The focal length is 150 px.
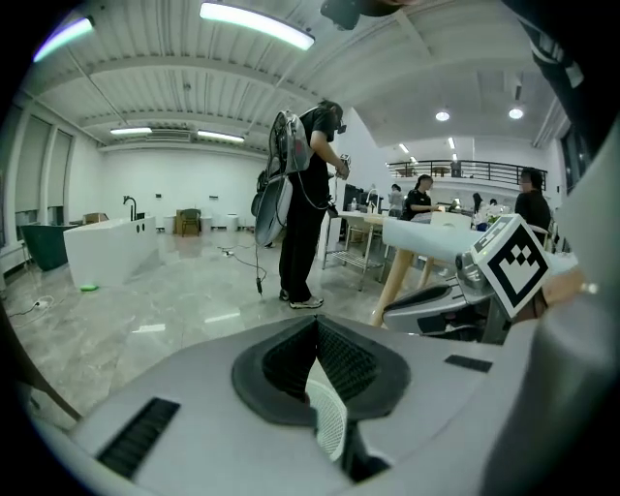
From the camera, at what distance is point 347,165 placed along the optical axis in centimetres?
96.2

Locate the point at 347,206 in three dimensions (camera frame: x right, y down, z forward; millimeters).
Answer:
(592, -679, 2499)

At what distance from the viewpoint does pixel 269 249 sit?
2.635 meters

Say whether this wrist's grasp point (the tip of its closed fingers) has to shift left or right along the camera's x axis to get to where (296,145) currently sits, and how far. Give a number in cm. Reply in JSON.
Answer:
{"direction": "left", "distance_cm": 10.5}

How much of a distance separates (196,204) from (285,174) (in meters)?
4.539

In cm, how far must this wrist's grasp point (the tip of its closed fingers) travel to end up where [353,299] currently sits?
132.3

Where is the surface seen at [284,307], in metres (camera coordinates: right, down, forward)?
(-0.231, 0.491, 1.083)

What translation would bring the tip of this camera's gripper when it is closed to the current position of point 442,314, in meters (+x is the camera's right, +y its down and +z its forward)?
(0.121, 0.016, 0.000)

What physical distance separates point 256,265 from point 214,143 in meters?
4.222

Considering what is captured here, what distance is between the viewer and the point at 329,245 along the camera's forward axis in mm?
2279

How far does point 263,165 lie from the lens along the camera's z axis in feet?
15.073

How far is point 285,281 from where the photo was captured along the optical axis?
115.1 cm

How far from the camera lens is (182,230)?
293.6cm

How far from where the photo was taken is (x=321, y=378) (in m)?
0.555

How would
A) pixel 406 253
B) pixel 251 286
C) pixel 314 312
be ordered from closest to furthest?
pixel 406 253 → pixel 314 312 → pixel 251 286

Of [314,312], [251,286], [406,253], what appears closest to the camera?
[406,253]

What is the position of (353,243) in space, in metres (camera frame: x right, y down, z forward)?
(0.674, -0.027, 2.453)

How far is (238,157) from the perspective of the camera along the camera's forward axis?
13.293ft

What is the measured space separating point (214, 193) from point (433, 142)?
9.277 m

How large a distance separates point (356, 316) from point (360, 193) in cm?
234.1

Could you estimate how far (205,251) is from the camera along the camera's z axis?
6.854ft

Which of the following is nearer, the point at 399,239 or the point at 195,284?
the point at 399,239

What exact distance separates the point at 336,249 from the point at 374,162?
3.284 meters

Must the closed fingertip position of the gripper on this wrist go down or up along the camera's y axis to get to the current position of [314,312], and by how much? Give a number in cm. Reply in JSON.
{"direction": "down", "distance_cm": 46.7}

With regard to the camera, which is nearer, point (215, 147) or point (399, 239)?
point (399, 239)

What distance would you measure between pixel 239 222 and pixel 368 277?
4408 mm

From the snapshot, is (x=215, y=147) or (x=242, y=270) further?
(x=215, y=147)
